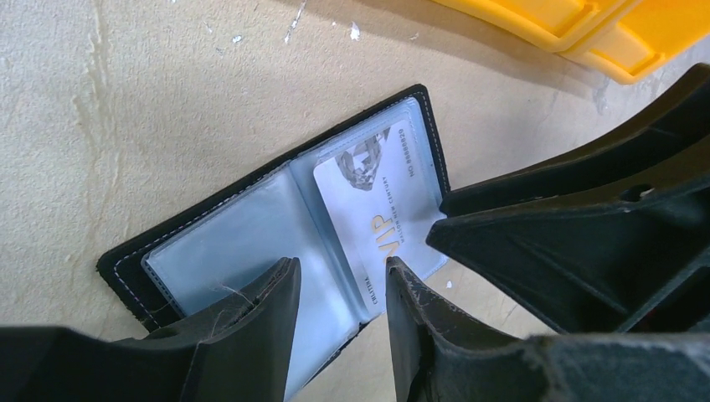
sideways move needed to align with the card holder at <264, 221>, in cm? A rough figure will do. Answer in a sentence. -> It comes to 3 centimeters left.
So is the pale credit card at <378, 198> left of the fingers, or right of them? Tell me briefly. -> Easy: right.
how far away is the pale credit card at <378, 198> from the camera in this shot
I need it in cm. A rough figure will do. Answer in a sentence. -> The depth is 17 centimeters.
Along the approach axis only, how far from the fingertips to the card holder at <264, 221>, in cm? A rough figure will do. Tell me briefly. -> 1 centimeter ahead.
